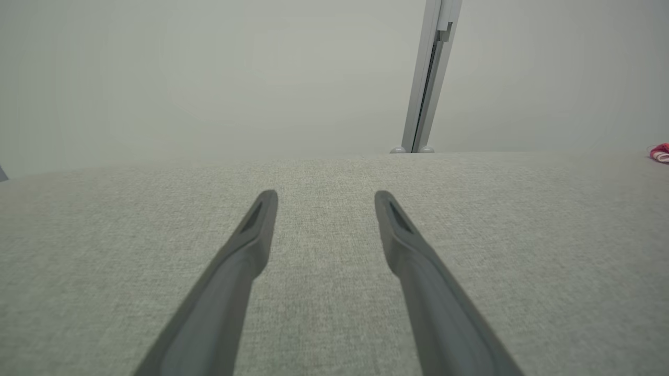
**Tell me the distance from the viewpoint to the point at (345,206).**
20.4cm

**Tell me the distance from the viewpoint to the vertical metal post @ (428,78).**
55.1cm

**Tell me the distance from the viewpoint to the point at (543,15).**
48.3cm

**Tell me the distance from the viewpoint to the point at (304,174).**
25.4cm

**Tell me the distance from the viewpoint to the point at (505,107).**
58.1cm

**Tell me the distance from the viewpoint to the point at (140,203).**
21.0cm

